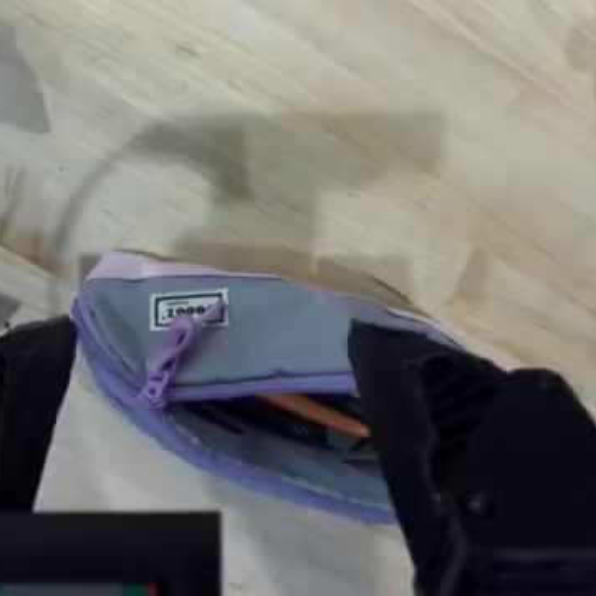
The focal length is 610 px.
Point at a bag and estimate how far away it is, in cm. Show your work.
Position in the image: (214, 348)
Edge pixels: (221, 475), (279, 278)
Span in the image = sqrt((279 - 221)**2 + (475 - 278)**2) = 205 px
Real span ~ 10.4 cm
Depth = focal length * real span / span in the image = 610 * 10.4 / 205 = 30.9 cm
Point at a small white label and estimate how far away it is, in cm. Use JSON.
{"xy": [174, 303], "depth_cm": 30.3}
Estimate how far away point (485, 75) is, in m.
0.334
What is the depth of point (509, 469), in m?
0.113
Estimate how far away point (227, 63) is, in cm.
33.2
